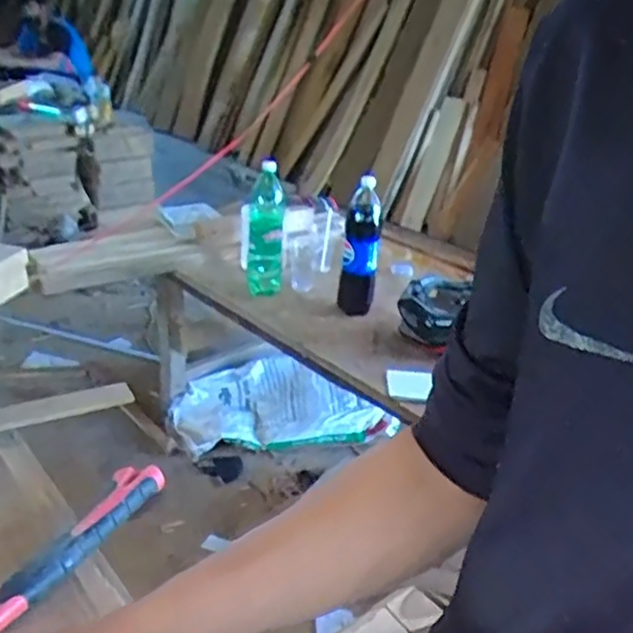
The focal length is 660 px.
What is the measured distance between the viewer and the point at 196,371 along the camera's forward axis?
2.17m

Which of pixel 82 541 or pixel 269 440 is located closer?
pixel 82 541

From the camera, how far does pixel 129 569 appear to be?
5.378 ft

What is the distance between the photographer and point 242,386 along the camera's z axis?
222.5 cm

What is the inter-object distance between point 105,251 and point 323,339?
0.64 meters

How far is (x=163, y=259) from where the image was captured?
5.952ft

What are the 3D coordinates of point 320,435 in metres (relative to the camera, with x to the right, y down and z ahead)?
(0.012, 0.373, 2.079)

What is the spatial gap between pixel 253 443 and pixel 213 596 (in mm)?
1705

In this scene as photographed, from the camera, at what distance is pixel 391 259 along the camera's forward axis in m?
2.01

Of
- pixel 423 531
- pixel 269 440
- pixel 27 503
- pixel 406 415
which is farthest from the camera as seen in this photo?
pixel 269 440

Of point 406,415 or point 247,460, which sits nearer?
point 406,415

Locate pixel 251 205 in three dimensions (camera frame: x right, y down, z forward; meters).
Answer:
(-0.171, -0.295, 1.759)

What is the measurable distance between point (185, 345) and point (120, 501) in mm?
1525

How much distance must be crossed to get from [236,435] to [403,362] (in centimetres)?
85.4

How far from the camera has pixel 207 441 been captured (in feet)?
6.84

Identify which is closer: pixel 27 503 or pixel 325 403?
pixel 27 503

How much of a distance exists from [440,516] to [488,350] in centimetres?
12.1

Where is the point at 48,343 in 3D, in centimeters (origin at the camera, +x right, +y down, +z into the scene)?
(-104.8, 10.5, 259.8)

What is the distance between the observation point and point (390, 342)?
4.988 ft

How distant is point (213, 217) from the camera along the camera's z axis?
1987mm

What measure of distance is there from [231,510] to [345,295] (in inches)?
28.19

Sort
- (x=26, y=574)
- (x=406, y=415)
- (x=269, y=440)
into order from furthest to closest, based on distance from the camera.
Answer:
(x=269, y=440), (x=406, y=415), (x=26, y=574)

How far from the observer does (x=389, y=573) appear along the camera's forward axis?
1.341ft
